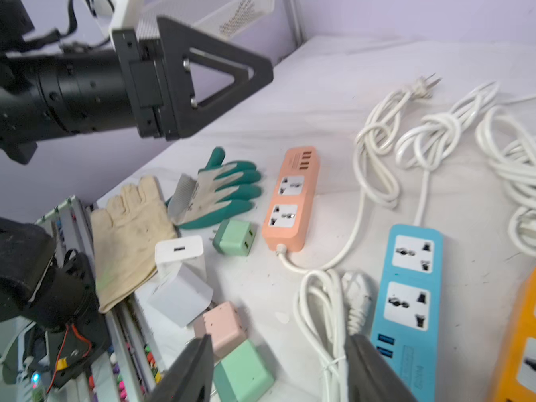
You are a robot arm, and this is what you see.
Operator: If the arm slides the socket strip near (289, 213) to the right in the image, does that move it toward or away from the blue power strip near (406, 323)?
Robot: Toward.
Operator: Which side of the blue power strip near (406, 323) would I tap, right or left as seen in the image, to move it farther from the socket strip near (289, 213)?
Robot: Left.
Operator: Which has less clearance from the photo's top edge, the socket strip near (289, 213) or the blue power strip near (406, 323)?
Robot: The socket strip.
Operator: Which has less clearance from the photo's top edge, the blue power strip near (406, 323) or the socket strip near (289, 213)?
Robot: The socket strip.
